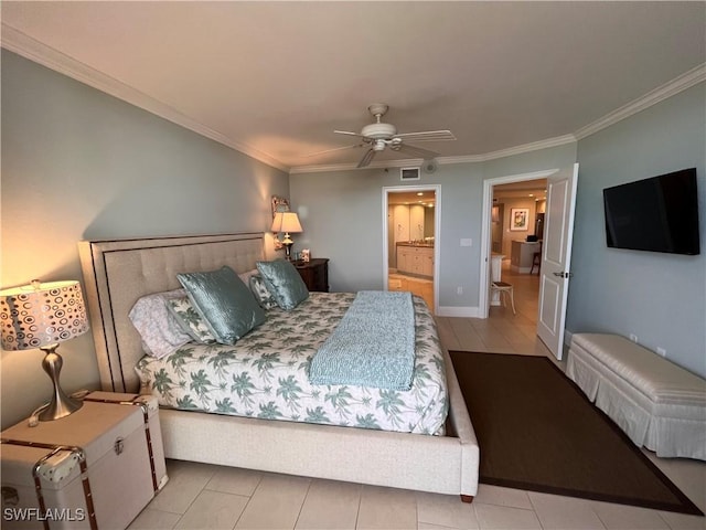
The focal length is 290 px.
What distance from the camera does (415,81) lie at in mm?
1938

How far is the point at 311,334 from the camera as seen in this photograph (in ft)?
6.91

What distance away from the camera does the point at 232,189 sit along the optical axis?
3182 mm

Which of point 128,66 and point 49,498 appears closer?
point 49,498

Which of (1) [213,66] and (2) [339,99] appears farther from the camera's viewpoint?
(2) [339,99]

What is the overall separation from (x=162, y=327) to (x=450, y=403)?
6.23 ft

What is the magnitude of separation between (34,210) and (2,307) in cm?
58

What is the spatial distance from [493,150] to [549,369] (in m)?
2.82

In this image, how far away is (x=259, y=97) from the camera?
2152 mm

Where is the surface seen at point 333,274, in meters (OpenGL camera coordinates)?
(-0.33, -0.16, -4.88)

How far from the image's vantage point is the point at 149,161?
2.18 metres

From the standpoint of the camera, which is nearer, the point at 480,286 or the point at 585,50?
the point at 585,50

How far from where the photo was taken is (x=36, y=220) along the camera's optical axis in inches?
59.2

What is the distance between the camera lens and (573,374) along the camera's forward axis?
8.65 feet

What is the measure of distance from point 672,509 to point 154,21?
3.51 m

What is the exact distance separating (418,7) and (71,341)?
2.50 metres

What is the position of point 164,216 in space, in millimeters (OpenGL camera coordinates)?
(-1515, 387, -2309)

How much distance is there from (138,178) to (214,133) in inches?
40.3

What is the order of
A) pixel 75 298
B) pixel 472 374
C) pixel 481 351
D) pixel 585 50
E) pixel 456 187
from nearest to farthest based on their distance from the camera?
pixel 75 298 → pixel 585 50 → pixel 472 374 → pixel 481 351 → pixel 456 187

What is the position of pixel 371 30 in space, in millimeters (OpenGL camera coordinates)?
(91, 1174, -1435)

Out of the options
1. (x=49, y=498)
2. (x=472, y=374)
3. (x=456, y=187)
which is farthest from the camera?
(x=456, y=187)

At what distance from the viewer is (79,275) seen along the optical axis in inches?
66.7

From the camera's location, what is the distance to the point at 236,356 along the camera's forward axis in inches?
67.4
